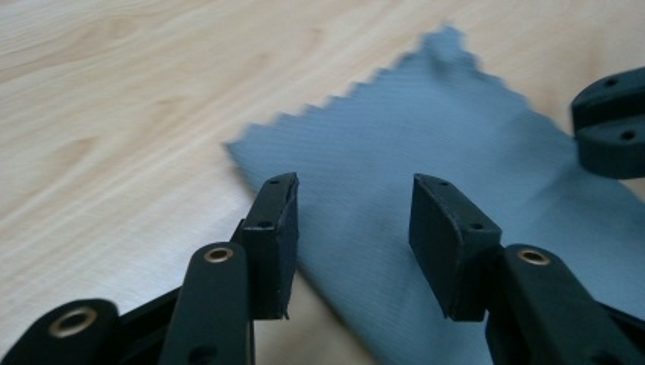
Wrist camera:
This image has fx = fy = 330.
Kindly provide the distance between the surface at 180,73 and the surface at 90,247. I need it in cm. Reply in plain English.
It's about 8.4cm.
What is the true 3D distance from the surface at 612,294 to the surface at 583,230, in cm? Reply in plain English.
2.0cm or so.
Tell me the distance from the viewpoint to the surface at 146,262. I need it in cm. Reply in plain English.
Close to 10.9cm.
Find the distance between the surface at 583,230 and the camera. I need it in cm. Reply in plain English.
Close to 10.5cm.
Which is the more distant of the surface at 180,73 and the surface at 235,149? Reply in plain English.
Looks like the surface at 180,73.
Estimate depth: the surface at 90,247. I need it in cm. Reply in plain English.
About 11.0cm from the camera.
